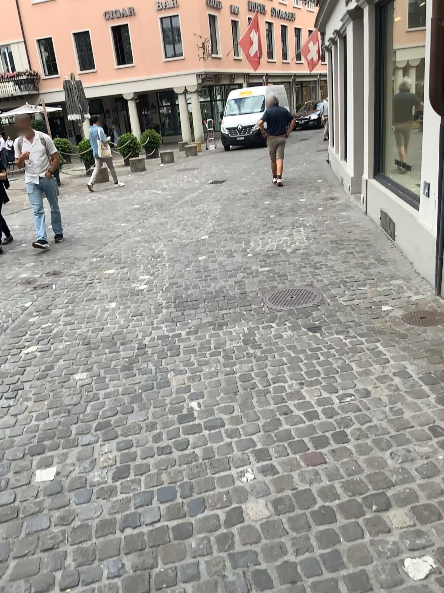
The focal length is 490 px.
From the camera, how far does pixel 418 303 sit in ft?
12.7

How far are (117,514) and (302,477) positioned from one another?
0.83 m

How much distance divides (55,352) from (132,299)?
44.4 inches

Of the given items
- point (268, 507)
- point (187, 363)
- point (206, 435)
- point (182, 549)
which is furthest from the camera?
point (187, 363)

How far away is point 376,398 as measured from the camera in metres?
2.73

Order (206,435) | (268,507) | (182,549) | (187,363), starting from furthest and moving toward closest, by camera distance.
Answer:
(187,363)
(206,435)
(268,507)
(182,549)

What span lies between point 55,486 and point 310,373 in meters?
1.59

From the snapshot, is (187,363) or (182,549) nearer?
(182,549)

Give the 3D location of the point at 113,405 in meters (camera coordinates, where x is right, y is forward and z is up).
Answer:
(-0.66, 3.01, -0.70)

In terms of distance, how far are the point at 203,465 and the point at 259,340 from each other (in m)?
1.39

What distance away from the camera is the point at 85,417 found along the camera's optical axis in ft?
9.57

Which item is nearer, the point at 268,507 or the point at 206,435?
the point at 268,507

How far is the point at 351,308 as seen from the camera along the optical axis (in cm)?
395

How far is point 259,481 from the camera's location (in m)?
2.21

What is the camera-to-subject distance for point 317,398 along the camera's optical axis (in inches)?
110

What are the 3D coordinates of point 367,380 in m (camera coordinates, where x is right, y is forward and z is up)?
(0.87, 2.92, -0.53)

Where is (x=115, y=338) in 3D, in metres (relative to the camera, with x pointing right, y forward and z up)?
(-0.85, 3.98, -0.39)

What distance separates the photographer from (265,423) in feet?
8.65

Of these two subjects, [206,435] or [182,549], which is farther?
[206,435]

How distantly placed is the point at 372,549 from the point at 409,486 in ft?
1.24

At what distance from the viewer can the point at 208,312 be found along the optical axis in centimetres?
427

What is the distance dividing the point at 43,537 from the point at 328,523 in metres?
1.18

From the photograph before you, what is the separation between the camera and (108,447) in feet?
8.55
